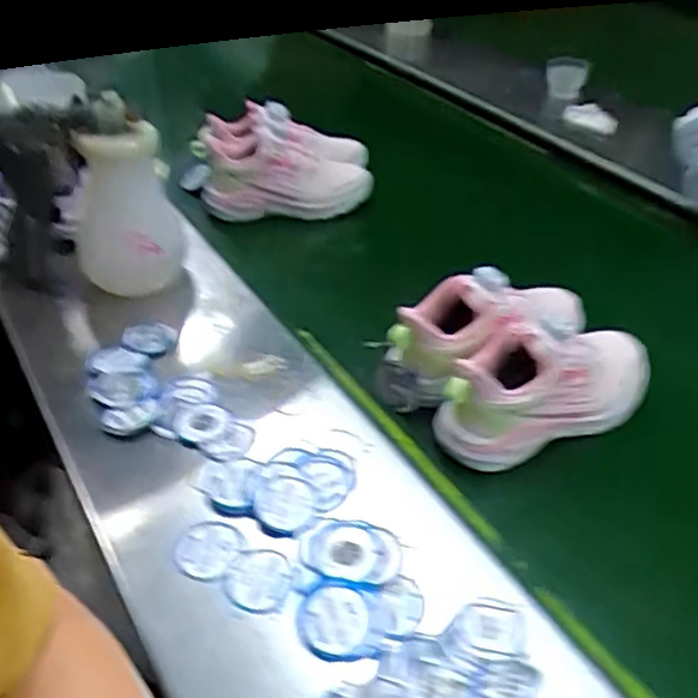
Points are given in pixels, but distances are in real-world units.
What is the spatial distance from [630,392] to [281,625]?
0.349 meters

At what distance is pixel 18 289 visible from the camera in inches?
29.02

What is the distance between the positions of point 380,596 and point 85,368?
34.1cm

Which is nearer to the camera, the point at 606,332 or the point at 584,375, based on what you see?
the point at 584,375

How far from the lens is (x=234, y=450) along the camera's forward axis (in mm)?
586

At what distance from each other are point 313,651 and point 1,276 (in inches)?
20.40

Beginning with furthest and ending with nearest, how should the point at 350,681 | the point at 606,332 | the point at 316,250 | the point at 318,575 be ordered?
the point at 316,250 → the point at 606,332 → the point at 318,575 → the point at 350,681

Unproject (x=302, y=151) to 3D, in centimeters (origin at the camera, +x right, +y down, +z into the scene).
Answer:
(-5.7, -24.5, 89.5)

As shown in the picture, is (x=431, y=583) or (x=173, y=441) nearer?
(x=431, y=583)

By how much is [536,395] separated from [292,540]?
227mm

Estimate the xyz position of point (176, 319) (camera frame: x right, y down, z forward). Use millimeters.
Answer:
(-166, -28, 698)

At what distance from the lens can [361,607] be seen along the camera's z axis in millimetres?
484

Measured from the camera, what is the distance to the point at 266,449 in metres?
0.584

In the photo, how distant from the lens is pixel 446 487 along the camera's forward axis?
58.3cm

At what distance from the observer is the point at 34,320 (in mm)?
718

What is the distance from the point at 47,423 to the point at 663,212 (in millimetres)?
703

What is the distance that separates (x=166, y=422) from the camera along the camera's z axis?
0.604 m

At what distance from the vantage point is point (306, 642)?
46.4 cm

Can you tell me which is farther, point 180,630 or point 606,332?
point 606,332

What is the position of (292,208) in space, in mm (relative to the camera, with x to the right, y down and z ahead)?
(-69, -170, 869)

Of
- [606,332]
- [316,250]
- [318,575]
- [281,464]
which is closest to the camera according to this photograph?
[318,575]

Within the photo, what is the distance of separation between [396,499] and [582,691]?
0.183 m

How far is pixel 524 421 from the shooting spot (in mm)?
595
